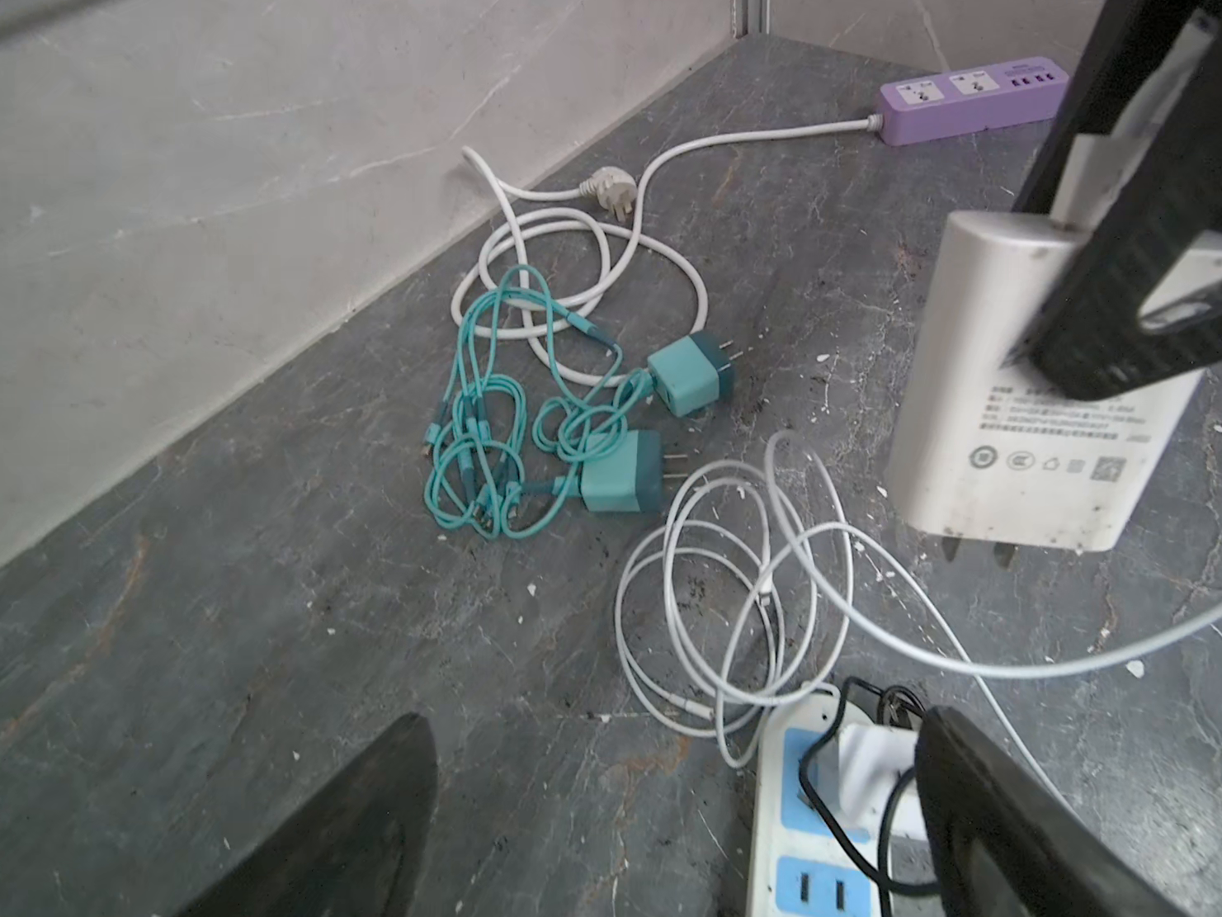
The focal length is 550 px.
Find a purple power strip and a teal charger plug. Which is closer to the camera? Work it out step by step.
Purple power strip: pixel (954, 103), depth ≈ 49.4 cm
Teal charger plug: pixel (690, 368), depth ≈ 35.5 cm
Comparison: 35.5 < 49.4
Answer: teal charger plug
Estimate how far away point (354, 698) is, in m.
0.289
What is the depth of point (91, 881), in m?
0.256
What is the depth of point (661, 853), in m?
0.239
